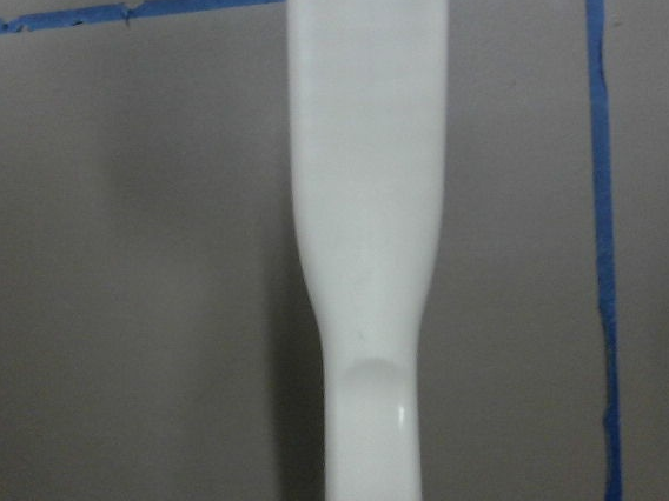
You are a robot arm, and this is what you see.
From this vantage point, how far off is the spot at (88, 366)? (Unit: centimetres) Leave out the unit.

33.4

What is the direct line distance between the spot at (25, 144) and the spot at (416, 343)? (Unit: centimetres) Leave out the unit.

29.7

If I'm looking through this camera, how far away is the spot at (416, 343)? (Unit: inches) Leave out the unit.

5.6

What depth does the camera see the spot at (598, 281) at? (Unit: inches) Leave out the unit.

12.4

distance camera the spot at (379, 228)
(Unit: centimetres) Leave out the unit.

13.5

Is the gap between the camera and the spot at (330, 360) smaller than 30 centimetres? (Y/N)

Y

